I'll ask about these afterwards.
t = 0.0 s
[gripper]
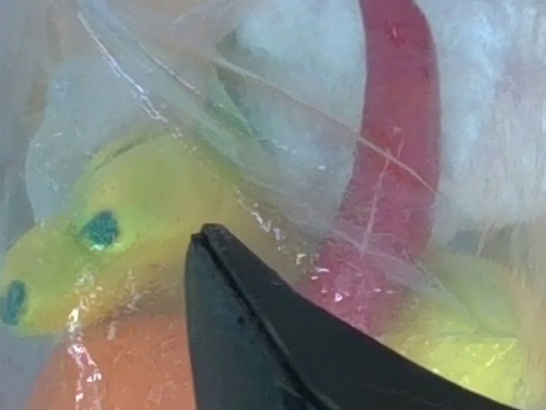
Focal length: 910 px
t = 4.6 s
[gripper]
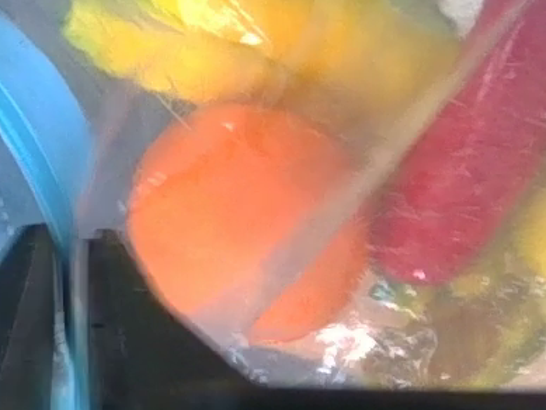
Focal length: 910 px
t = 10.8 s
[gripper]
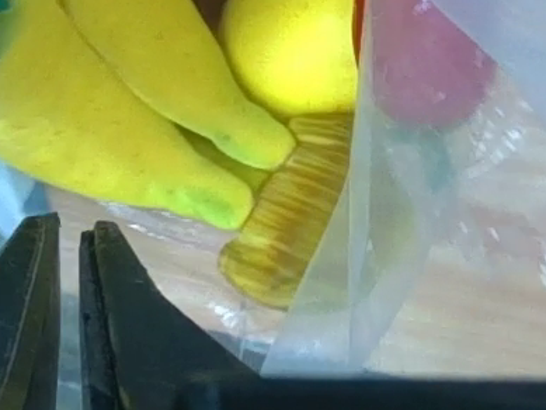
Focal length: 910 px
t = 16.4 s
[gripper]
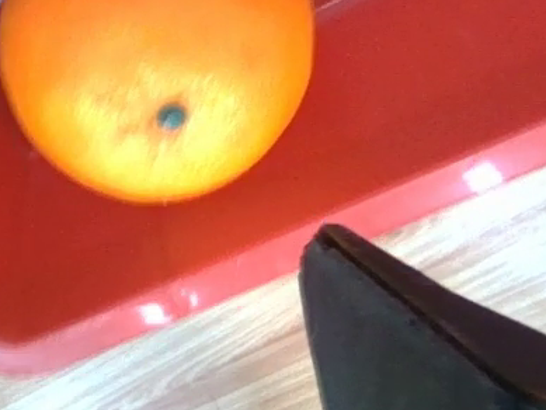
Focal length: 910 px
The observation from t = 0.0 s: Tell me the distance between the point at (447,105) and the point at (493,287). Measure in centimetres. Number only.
5.5
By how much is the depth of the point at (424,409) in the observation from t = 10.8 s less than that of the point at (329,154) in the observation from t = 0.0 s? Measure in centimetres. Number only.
24.7
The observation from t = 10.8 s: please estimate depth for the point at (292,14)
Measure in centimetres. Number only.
23.8
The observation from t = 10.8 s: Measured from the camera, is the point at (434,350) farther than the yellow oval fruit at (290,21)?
yep
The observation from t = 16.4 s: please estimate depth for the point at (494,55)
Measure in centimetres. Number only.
23.5
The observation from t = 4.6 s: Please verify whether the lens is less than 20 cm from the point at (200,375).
yep
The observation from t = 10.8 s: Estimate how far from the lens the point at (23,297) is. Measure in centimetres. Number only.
10.4
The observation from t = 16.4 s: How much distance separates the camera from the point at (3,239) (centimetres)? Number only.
24.3
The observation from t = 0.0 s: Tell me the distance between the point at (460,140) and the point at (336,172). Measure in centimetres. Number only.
3.7
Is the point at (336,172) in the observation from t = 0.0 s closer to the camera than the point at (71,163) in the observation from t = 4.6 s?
nope
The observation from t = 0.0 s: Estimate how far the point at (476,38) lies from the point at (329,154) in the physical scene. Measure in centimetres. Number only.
5.4
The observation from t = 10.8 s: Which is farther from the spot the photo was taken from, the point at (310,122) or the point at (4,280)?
point at (310,122)
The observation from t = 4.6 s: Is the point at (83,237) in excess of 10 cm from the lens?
yep
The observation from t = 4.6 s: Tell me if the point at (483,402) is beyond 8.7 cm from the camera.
nope
